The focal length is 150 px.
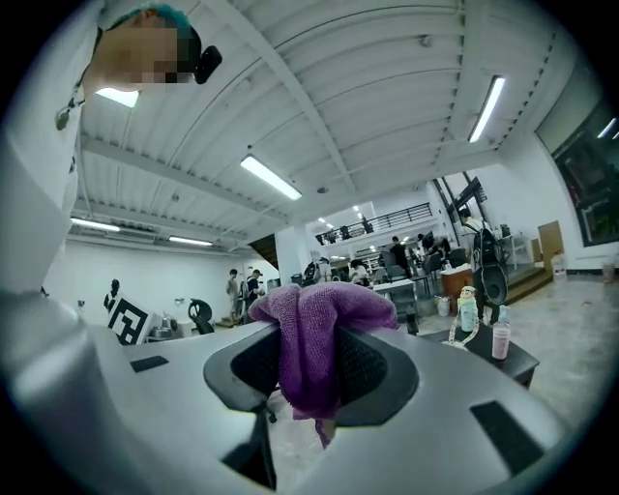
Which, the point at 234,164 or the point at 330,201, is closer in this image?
the point at 234,164

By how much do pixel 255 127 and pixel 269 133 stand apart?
186 millimetres

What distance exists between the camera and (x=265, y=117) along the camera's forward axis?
4.152 ft

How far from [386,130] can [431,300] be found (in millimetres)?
2996

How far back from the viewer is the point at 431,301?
223.7 centimetres

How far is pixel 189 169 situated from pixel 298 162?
64.80 inches

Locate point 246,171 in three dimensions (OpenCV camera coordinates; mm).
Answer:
(-1001, -1166, 2023)

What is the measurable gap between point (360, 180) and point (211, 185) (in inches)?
108.49

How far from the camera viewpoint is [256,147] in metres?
1.645

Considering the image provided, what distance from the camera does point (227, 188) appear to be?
7.481 feet

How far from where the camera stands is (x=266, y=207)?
3186 mm

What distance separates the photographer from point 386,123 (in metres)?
1.492

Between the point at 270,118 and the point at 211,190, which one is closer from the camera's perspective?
the point at 270,118

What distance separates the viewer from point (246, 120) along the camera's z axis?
123.7 centimetres

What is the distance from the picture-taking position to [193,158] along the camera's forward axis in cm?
147.2

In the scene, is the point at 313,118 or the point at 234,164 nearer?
the point at 313,118

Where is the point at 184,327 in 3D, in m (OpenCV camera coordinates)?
(-3.451, 2.194, 2.965)
